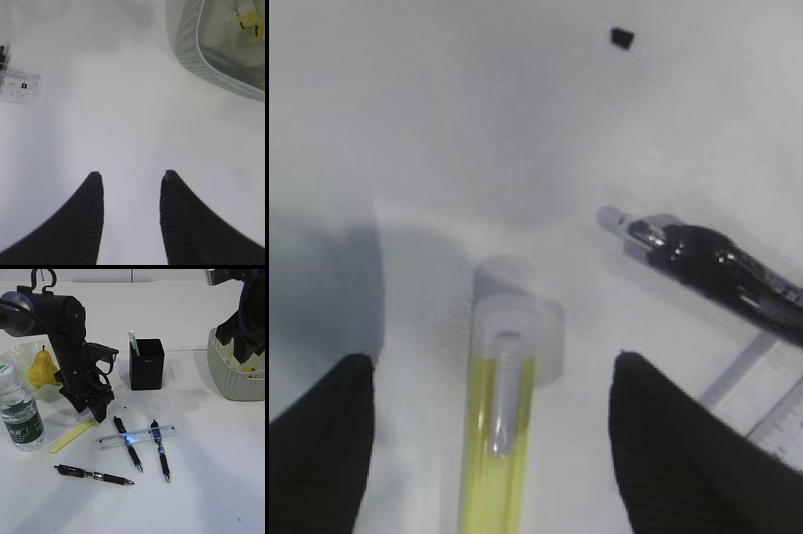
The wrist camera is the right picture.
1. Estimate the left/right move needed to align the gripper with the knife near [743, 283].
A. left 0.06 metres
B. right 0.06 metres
B
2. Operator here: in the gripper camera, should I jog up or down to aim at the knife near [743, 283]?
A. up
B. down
A
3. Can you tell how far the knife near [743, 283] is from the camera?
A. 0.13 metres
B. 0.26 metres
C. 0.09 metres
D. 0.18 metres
A
